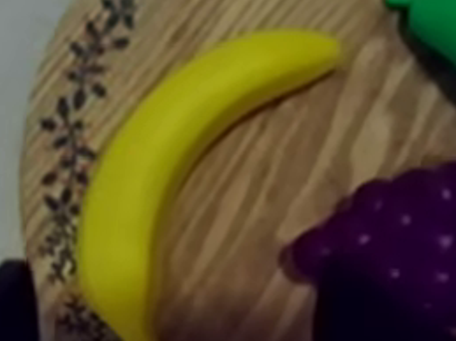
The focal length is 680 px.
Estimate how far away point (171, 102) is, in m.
0.273
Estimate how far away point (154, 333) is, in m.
0.270
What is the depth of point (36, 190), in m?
0.301
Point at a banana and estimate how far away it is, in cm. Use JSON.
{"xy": [168, 157], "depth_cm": 27.2}
